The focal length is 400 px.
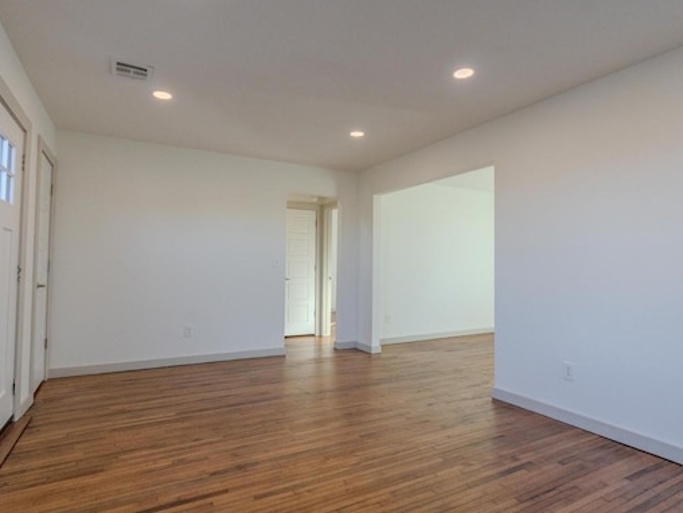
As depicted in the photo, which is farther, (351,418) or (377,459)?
(351,418)

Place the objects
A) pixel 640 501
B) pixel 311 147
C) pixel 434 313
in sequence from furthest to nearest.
pixel 434 313
pixel 311 147
pixel 640 501

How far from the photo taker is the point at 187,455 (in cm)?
239

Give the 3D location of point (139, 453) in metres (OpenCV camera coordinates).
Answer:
(-1.23, 1.19, 2.41)

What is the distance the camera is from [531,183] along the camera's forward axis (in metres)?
3.35

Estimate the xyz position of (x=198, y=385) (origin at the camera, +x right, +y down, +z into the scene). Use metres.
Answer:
(-1.37, 1.23, 3.78)

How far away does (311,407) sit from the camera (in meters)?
3.27

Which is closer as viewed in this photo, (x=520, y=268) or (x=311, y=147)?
(x=520, y=268)

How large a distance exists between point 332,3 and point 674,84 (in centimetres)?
215

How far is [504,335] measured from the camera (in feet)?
11.7

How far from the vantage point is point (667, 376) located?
2526 mm

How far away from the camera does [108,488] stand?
2.01 metres

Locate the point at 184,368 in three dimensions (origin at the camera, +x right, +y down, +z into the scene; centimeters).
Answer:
(-175, 124, 442)

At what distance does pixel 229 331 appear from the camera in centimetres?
483

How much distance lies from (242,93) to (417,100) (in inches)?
54.2

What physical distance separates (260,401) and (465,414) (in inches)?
66.1

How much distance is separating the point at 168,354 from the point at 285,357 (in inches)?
54.1

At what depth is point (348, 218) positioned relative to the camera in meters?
5.73

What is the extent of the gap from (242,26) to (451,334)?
576 cm

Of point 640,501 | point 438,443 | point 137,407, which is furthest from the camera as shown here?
point 137,407

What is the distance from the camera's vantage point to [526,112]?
3.37m

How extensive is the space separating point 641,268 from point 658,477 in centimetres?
122

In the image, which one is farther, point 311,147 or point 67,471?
point 311,147
